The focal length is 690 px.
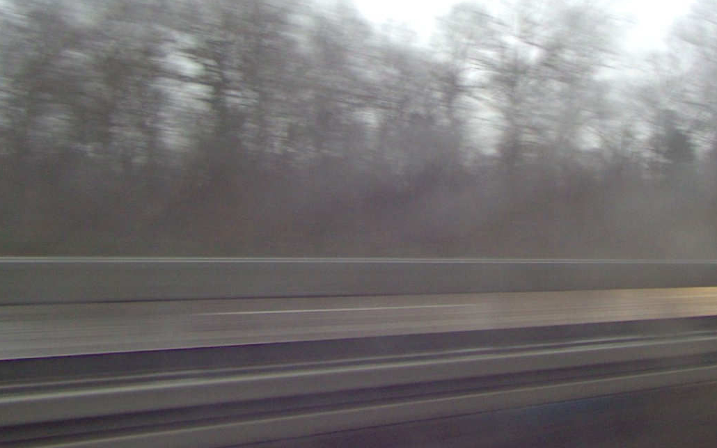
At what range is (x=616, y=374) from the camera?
168 inches

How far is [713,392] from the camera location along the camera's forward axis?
6.01 metres

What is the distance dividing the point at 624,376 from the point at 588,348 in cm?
38

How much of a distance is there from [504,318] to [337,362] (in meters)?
1.68

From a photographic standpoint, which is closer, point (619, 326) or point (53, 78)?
point (619, 326)

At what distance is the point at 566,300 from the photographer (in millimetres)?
4690

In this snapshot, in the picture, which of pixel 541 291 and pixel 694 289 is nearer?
pixel 541 291

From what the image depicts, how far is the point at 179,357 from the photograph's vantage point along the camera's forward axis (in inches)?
139

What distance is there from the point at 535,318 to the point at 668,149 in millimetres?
48797

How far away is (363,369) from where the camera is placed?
3.45 m

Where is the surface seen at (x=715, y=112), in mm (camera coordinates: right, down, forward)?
(25951, -7809, 48805)

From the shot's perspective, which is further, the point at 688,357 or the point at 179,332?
the point at 688,357

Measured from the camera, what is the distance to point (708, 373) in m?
4.74

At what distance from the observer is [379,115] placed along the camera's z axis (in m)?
35.9

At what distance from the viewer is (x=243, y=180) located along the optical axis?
3086cm

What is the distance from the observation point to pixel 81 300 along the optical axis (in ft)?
9.86

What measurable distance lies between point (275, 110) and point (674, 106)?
32752mm

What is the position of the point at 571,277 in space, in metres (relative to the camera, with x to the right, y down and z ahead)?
(1.39, 0.33, 4.40)

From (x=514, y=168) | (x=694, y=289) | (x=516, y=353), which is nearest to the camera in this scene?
(x=516, y=353)

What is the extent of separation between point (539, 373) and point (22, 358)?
2.81 m

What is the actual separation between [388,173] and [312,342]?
29.9 m

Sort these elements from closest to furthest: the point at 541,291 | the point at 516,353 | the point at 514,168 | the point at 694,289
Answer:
1. the point at 516,353
2. the point at 541,291
3. the point at 694,289
4. the point at 514,168

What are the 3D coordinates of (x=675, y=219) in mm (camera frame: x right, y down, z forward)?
(23046, -321, 48735)
